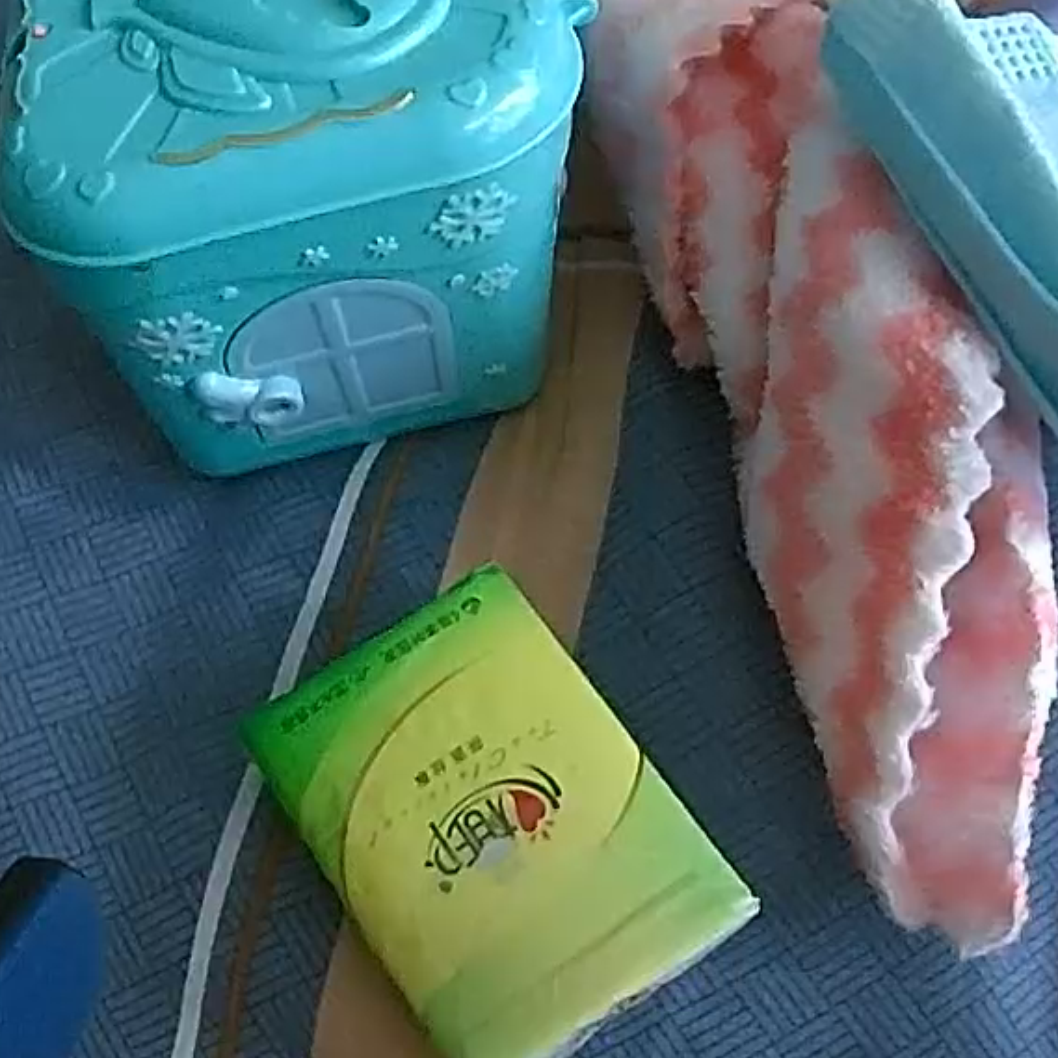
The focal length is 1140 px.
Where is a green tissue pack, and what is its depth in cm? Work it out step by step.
Location: (501, 828)
Edges: (372, 638), (617, 1011)
Size in pixels = √((617 − 372)² + (1011 − 638)²) = 446 px
True size ≈ 6.6 cm
Distance from the camera = focal length × true size / size in pixels = 1140 × 6.6 / 446 = 16.9 cm
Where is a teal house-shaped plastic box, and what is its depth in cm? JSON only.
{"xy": [287, 158], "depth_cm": 14.1}
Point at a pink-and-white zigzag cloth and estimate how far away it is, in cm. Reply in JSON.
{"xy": [882, 456], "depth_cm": 15.7}
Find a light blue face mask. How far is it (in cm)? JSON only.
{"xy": [1031, 233], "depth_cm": 14.1}
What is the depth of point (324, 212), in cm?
14.6
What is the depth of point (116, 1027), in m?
0.165
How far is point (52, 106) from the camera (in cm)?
14.3
